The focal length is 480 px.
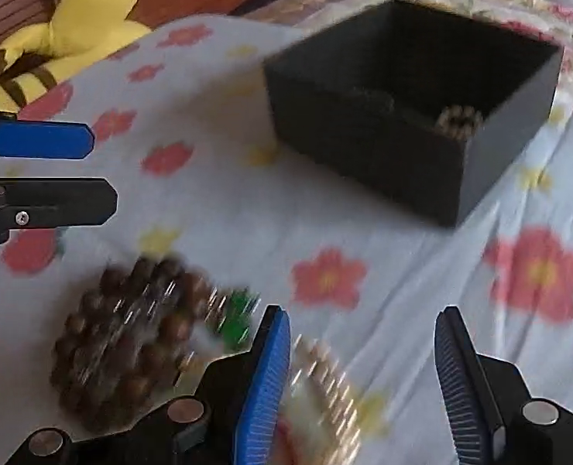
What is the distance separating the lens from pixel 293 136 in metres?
0.267

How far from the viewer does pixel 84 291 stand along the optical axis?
22.7cm

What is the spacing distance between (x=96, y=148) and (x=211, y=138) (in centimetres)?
8.9

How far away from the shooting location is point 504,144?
0.215m

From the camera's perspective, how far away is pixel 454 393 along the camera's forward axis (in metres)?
0.095

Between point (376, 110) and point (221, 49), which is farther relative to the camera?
point (221, 49)

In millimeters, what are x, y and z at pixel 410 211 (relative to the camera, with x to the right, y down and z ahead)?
(62, -10, 233)

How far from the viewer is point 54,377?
0.603 feet

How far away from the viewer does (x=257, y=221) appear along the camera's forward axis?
9.61 inches

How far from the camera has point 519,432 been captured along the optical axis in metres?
0.069

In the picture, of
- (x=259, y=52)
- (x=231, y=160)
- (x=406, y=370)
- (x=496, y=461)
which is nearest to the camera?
(x=496, y=461)

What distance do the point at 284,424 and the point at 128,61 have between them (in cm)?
37.1

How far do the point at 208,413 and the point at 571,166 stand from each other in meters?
0.247

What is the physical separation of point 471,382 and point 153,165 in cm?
24.9

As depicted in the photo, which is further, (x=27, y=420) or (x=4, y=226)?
(x=27, y=420)

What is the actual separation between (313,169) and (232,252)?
0.070 meters

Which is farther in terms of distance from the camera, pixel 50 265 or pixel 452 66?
pixel 452 66

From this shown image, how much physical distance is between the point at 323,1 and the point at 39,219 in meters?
1.051

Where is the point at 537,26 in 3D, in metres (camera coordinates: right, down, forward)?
(0.593, -0.498, 0.956)

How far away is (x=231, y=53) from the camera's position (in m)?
0.391

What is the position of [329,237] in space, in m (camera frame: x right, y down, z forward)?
(0.021, 0.002, 0.230)

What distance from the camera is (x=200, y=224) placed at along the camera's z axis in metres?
0.248

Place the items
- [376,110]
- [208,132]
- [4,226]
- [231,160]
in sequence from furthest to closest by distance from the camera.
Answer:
[208,132] > [231,160] > [376,110] > [4,226]
